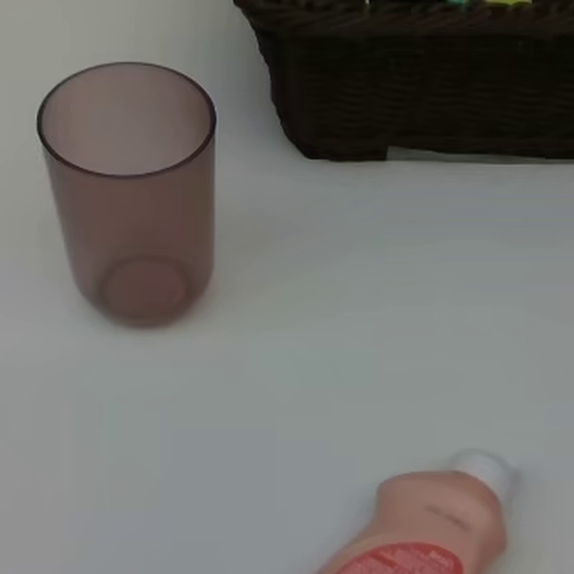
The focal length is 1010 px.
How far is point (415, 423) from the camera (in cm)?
44.3
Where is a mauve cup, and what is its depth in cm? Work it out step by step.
Location: (126, 128)
Edges: (126, 64), (126, 323)
Size in pixels = 323 − 64 = 259 px
True size ≈ 11.1 cm
Distance from the camera = focal length × true size ÷ size in pixels = 1010 × 11.1 ÷ 259 = 43.3 cm
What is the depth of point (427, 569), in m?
0.368
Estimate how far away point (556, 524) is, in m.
0.418
